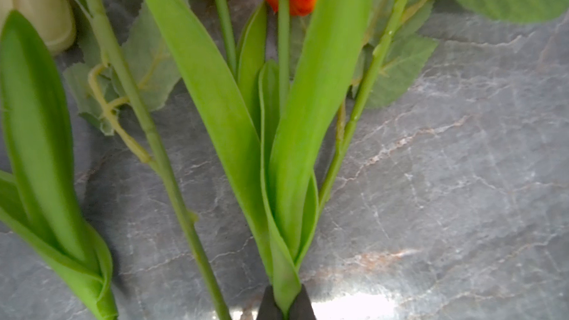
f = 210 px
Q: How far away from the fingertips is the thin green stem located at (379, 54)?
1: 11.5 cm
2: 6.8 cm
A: 1
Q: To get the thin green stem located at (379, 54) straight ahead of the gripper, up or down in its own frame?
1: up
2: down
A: 1
